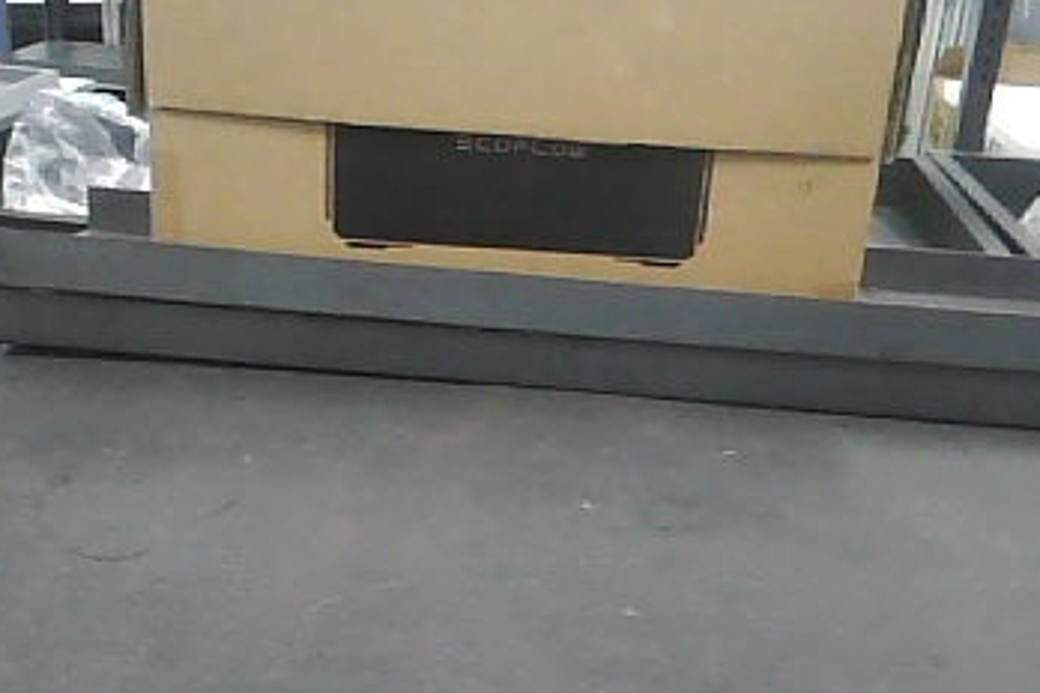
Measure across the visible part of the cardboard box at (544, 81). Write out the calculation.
Real size ≈ 44.8 cm
Edges: (147, 49), (886, 109)
Apparent size = √((886 - 147)² + (109 - 49)²) = 741 px
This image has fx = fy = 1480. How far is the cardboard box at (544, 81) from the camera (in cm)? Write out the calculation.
Distance = focal length × real size / apparent size = 1480 × 44.8 / 741 = 89.5 cm
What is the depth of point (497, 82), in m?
0.892
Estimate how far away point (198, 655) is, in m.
0.646
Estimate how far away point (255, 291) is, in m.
0.927
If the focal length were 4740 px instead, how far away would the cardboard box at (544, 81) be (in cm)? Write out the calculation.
Distance = focal length × real size / apparent size = 4740 × 44.8 / 741 = 286.6 cm
